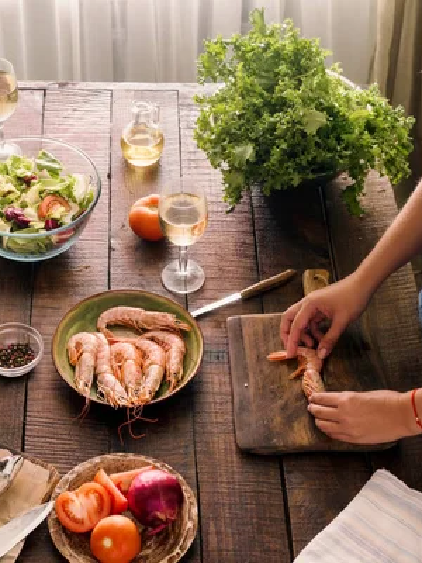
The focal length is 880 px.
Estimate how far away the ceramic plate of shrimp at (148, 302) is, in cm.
165.5
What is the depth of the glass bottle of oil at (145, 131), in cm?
200.8
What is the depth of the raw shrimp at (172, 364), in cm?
164.5
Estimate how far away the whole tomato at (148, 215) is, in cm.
185.0
